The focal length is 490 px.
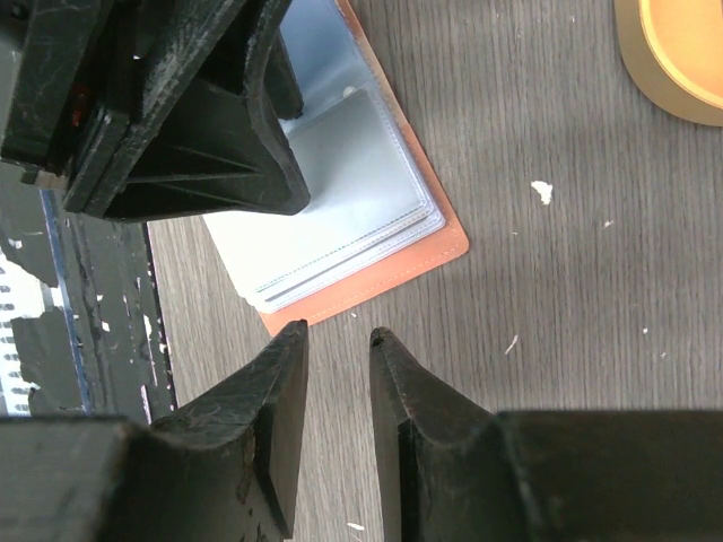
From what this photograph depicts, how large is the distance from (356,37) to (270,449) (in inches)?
6.88

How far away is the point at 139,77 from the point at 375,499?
8.34 inches

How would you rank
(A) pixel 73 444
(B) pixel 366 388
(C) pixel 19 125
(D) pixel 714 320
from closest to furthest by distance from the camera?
(A) pixel 73 444
(C) pixel 19 125
(D) pixel 714 320
(B) pixel 366 388

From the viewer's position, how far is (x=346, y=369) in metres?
0.232

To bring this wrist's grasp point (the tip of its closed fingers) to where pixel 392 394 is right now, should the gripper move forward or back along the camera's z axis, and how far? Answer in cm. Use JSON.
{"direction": "back", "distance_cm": 5.8}

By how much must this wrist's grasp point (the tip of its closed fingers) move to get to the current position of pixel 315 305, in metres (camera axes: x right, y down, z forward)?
(-0.014, -0.004, 0.078)

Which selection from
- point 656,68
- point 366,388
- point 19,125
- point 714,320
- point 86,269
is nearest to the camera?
point 19,125

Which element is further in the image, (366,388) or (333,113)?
(366,388)

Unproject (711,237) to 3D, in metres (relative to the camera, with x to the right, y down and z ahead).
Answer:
(0.129, -0.012, 0.183)

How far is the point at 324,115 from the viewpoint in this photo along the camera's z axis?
19.9cm

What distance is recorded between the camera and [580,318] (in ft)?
0.655

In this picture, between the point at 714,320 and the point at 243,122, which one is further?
the point at 714,320

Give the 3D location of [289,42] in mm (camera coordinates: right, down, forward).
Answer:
(-30, -95, 203)

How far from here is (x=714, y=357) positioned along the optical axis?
0.189 m

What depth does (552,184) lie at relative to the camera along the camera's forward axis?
0.637 feet

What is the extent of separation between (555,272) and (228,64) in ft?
0.487

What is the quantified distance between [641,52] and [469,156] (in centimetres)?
6.8

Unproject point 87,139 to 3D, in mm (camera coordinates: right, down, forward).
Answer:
(-68, -33, 118)

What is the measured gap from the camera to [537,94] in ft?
0.624

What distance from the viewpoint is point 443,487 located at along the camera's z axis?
0.050 meters

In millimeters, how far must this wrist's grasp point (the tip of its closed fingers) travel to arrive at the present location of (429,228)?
69

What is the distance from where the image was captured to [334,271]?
209mm

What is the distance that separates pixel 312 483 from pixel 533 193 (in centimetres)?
17.6

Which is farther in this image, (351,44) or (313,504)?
(313,504)

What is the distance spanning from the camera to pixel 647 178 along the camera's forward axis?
18.5 centimetres

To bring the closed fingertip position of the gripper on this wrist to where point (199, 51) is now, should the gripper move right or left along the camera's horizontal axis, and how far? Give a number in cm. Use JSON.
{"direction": "left", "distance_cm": 2.3}

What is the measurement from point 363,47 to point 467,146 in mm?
59
